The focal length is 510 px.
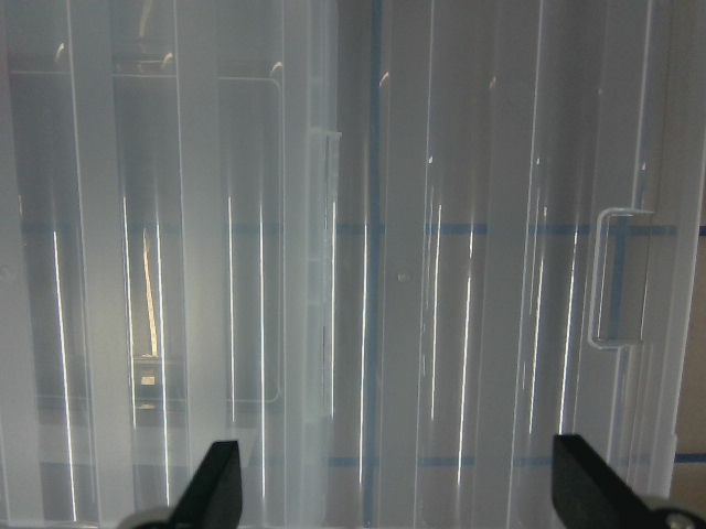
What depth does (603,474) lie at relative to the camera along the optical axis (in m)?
0.121

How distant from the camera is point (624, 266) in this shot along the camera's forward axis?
1.622ft

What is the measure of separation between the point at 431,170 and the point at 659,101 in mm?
219

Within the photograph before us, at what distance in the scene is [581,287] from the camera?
0.497 m

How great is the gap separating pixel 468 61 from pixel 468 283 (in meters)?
0.205

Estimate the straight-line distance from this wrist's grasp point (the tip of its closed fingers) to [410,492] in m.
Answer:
0.404

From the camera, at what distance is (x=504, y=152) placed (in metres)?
0.477

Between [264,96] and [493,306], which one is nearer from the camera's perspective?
[264,96]

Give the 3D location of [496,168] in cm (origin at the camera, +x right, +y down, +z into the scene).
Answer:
(13.3, -9.2, 47.9)

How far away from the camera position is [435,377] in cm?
50.7

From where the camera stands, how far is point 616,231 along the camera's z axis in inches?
19.27

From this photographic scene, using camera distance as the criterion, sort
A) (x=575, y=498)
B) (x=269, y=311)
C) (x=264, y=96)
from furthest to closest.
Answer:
(x=269, y=311) > (x=264, y=96) > (x=575, y=498)

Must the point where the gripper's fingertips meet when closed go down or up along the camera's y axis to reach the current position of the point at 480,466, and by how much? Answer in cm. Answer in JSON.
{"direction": "down", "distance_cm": 14.6}

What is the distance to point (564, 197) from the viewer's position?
1.587ft

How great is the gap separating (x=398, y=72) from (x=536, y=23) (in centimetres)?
13.1

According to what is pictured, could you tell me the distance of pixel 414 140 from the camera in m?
0.473

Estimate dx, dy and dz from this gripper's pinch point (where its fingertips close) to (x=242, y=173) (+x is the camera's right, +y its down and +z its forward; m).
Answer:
(-0.114, -0.142, 0.304)

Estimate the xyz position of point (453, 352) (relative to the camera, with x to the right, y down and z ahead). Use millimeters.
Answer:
(98, 84, 504)

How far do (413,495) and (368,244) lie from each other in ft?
0.860

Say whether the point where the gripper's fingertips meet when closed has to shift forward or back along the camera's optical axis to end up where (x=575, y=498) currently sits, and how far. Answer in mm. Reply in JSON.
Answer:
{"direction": "back", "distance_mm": 30}

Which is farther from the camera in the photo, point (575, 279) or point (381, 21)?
point (575, 279)

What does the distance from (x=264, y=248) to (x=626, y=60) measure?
0.374m

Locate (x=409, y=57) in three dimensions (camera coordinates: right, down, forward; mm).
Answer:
(50, -189, 462)

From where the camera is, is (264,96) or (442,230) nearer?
(264,96)

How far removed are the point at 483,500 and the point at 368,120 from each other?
39.8 cm

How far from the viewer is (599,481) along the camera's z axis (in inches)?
4.67

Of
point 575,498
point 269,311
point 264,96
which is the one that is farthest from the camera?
point 269,311
